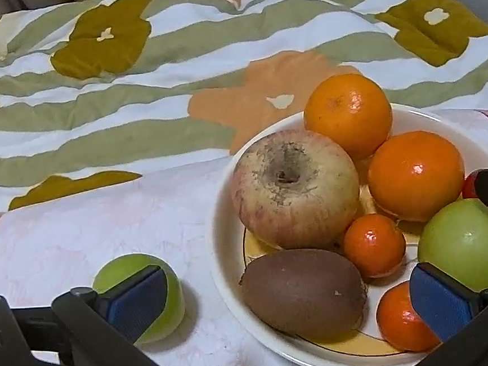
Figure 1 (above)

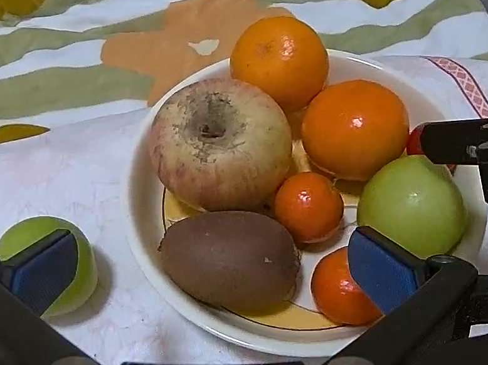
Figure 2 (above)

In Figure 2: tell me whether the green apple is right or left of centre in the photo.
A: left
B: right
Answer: B: right
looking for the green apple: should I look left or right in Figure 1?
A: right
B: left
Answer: A: right
